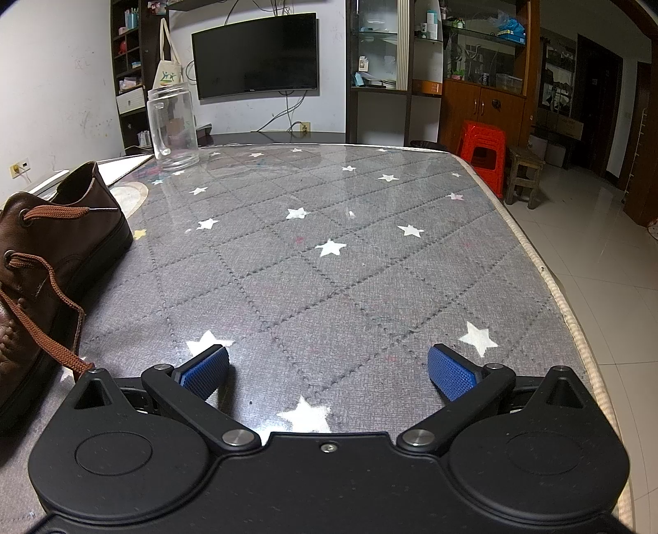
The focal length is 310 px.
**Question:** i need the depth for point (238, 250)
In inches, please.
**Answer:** Approximately 9.1 inches

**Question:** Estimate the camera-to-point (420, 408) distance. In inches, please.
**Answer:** Approximately 5.0 inches

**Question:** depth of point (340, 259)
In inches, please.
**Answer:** Approximately 8.7 inches

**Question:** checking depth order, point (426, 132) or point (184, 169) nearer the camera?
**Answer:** Point (184, 169)

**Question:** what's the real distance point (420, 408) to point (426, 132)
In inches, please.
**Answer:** Approximately 85.1 inches

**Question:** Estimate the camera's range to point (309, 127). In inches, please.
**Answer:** Approximately 83.8 inches

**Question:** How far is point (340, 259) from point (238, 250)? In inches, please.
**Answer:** Approximately 3.1 inches

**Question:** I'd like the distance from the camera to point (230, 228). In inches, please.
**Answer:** Approximately 10.2 inches

